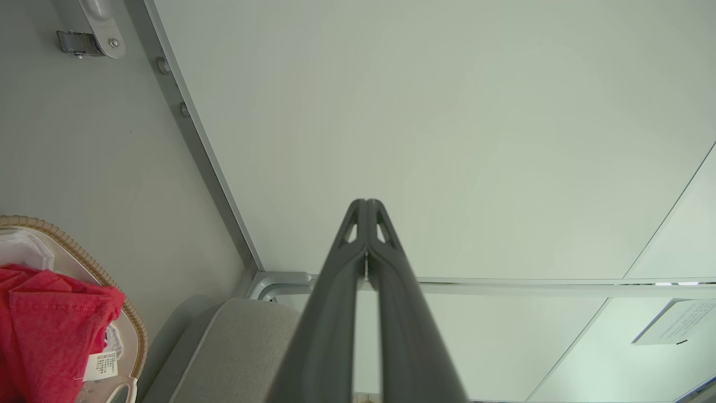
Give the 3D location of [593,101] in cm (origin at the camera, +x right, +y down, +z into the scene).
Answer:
(46.1, -17.8, 51.7)

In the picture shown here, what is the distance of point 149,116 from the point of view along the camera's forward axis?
56.6cm

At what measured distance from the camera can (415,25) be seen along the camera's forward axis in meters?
0.472

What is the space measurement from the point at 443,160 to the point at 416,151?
0.066 meters

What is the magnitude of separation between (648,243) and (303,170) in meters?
0.968

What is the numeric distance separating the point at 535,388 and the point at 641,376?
481mm

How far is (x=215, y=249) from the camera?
0.783 m

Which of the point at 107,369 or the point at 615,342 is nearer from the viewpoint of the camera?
the point at 107,369

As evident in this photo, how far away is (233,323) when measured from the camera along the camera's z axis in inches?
23.88

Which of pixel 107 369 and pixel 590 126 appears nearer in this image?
pixel 107 369

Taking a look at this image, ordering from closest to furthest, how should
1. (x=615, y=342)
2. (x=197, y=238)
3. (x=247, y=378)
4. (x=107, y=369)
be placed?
(x=107, y=369) < (x=247, y=378) < (x=197, y=238) < (x=615, y=342)

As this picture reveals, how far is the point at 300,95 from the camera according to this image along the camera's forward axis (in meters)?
0.562

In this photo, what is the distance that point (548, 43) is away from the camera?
46.3 centimetres

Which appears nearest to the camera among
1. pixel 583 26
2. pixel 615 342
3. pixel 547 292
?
pixel 583 26

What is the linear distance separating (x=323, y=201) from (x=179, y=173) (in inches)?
14.13

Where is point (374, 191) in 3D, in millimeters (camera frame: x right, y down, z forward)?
(39, -2, 684)

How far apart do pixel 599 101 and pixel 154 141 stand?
3.041 feet

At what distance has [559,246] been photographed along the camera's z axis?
2.468ft

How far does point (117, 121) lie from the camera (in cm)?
49.5

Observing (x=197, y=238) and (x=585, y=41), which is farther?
(x=197, y=238)

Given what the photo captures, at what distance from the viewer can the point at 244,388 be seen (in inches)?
19.37

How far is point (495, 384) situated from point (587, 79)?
1.439 meters

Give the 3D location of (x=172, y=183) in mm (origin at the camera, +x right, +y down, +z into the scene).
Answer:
(-442, -20, 630)
